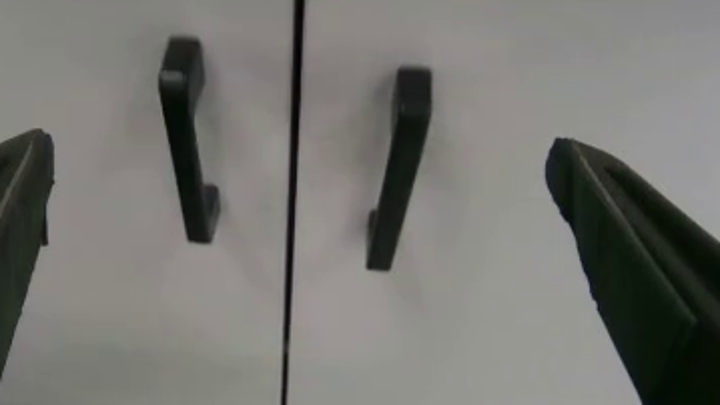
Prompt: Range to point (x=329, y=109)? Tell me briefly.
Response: Looks like 238 millimeters.

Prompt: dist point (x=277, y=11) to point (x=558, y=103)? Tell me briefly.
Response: I get 99 millimeters.

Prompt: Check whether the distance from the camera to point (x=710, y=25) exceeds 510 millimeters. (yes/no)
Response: no

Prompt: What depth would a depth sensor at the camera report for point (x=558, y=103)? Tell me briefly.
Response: It's roughly 233 millimeters from the lens.

